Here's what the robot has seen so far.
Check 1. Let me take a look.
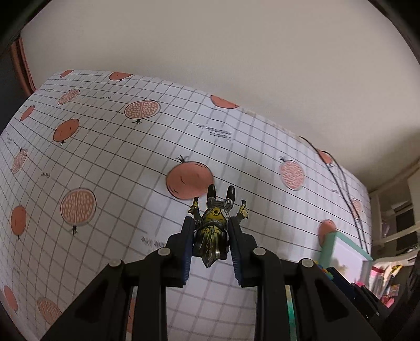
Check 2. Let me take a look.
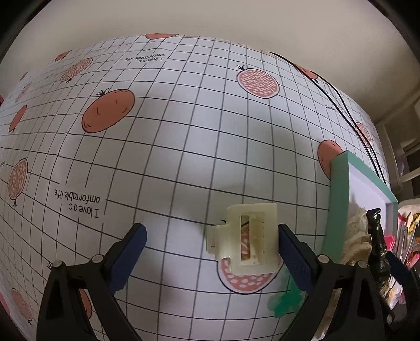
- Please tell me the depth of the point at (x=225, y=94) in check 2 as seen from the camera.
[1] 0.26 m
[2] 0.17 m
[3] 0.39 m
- [2] 0.17 m
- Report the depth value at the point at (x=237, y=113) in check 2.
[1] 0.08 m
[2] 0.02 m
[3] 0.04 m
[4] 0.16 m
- [4] 0.16 m
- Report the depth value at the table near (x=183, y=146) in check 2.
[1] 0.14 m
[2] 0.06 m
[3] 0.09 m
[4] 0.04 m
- [1] 0.14 m
